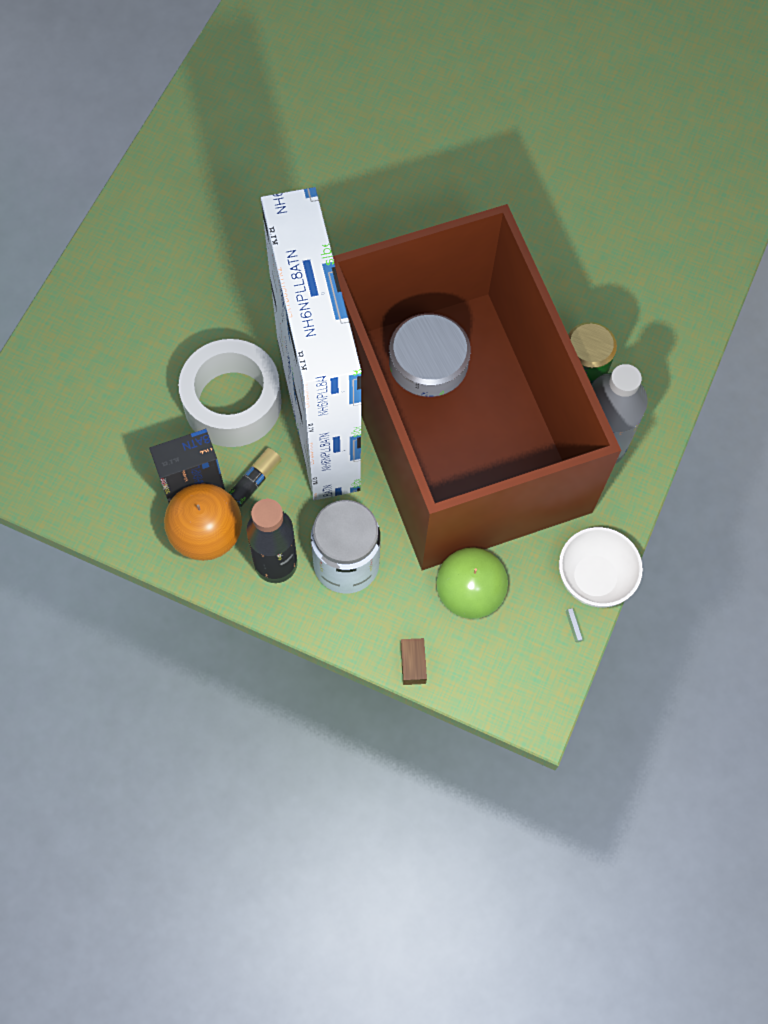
Question: how far apart the roll of tape at [230, 362] and the bowl at [600, 567]
Answer: I'd say 1.5 ft.

Question: Who's farther from the camera here, the box at [314, 342] or the can at [429, 355]?
Answer: Probably the can.

Question: The bowl: how wide?
Answer: Approximately 0.3 ft.

Question: How wide do my fingers need to spread to hold the can at [429, 355]?
Answer: Roughly 0.3 ft.

